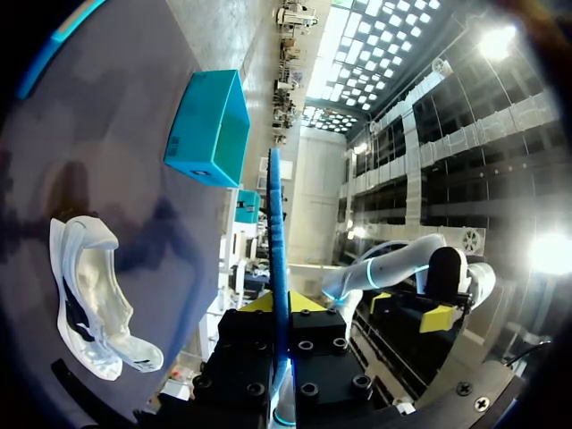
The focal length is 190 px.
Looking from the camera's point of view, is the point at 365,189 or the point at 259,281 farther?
the point at 365,189

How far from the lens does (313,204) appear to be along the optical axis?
743.3cm

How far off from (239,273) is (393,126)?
6.74 m

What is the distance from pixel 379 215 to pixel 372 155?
242.2 centimetres

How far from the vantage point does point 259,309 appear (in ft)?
0.32

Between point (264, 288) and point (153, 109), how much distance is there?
14.067 ft

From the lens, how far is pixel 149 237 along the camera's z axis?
14.73 inches

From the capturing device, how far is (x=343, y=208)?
7.47 m

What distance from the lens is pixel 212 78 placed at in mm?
391

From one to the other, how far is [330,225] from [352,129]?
439.4 cm

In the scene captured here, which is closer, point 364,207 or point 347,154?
point 364,207

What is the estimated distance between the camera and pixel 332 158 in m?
7.54

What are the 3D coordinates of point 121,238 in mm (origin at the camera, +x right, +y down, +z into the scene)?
(-321, 38, 270)

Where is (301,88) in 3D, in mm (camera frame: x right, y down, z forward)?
(696, -5241, 6294)

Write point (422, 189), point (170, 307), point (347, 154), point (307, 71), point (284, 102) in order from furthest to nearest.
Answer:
1. point (347, 154)
2. point (284, 102)
3. point (307, 71)
4. point (422, 189)
5. point (170, 307)

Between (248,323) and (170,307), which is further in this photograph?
(170,307)

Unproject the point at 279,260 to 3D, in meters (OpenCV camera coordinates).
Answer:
(-0.003, 0.021, 0.093)

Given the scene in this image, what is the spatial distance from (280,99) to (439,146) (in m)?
6.13

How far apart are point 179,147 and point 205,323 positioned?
2.92 meters

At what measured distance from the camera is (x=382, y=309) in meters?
0.22

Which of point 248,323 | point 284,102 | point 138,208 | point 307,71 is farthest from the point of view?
point 284,102

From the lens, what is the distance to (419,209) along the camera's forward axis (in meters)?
3.90

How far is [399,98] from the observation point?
4.83 meters
